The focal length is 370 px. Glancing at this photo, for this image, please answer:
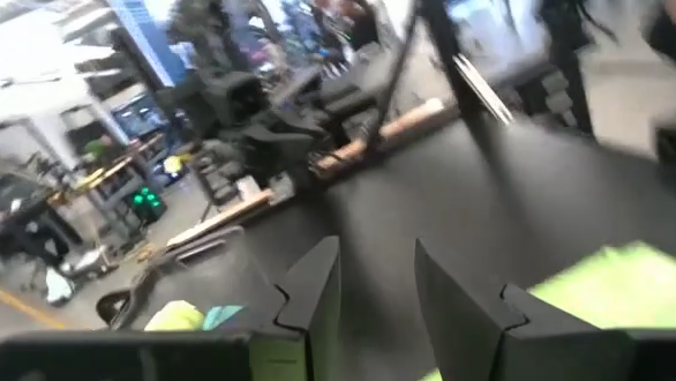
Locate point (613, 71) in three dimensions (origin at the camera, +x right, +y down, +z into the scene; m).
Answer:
(1.988, -0.863, 2.637)

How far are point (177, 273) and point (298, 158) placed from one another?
20.38 inches

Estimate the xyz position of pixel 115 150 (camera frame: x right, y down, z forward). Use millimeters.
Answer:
(-3022, -541, 5101)

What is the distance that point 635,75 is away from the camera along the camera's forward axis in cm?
241.5

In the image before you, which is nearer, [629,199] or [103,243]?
[629,199]

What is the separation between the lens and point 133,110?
5.174 meters

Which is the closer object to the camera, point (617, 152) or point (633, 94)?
point (617, 152)

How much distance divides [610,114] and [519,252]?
233.6cm

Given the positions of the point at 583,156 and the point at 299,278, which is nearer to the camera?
the point at 299,278

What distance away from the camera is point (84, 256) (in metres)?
4.453

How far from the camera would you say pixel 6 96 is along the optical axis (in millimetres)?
4550

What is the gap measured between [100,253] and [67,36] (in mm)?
2819

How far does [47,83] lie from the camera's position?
15.591ft

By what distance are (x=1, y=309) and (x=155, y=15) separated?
455.6 centimetres

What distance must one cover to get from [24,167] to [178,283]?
514.7 centimetres

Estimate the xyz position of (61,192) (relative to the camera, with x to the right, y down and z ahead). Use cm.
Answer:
(-336.8, 2.2, 456.7)

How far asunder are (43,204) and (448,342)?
551.0 centimetres

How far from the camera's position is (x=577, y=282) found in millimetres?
303

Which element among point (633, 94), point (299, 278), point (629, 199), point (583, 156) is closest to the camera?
point (299, 278)

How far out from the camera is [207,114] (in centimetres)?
45.4

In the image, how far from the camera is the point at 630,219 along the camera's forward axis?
0.338 metres

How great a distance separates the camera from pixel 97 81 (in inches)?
196.00

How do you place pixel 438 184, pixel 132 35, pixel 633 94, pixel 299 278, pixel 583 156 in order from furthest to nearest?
pixel 633 94 > pixel 132 35 > pixel 438 184 > pixel 583 156 > pixel 299 278
